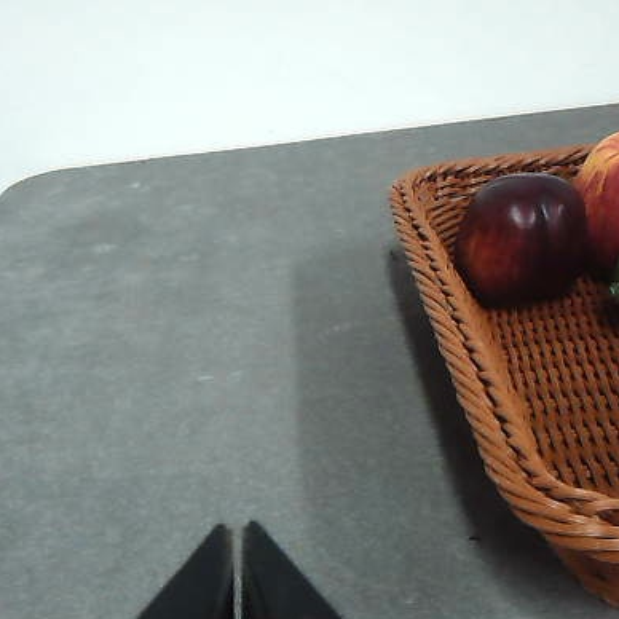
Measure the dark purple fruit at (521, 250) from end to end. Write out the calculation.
Physical size ≈ 6.3 cm
Edge pixels: (511, 174), (529, 302)
Size in pixels = √((529 - 511)² + (302 - 174)²) = 129 px
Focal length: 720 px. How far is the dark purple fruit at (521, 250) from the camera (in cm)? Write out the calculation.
Distance = focal length · physical size / size in pixels = 720 · 6.3 / 129 = 35.2 cm
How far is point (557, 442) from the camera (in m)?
0.286
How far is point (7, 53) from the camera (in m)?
0.667
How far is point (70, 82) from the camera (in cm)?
67.6
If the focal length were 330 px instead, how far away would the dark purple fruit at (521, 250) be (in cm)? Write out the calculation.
Distance = focal length · physical size / size in pixels = 330 · 6.3 / 129 = 16.1 cm
